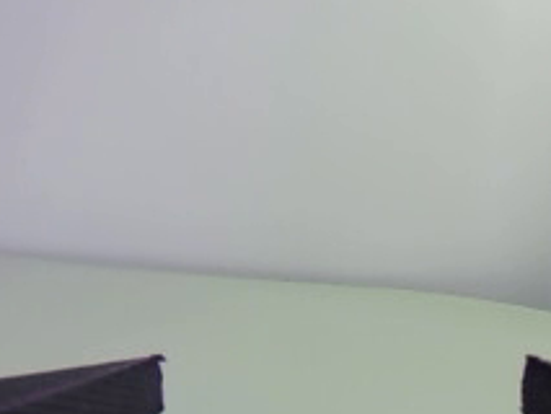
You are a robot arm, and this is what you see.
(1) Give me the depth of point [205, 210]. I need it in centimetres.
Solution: Point [205, 210] sits about 80.1 cm away.
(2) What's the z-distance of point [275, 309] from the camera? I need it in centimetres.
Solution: That's 68.1 cm.
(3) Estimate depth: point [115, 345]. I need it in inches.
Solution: About 21.7 in from the camera.
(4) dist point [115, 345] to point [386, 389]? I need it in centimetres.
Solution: My estimate is 26.2 cm.
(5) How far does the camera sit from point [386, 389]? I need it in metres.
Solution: Approximately 0.494 m.
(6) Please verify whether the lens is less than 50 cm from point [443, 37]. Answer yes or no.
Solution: no
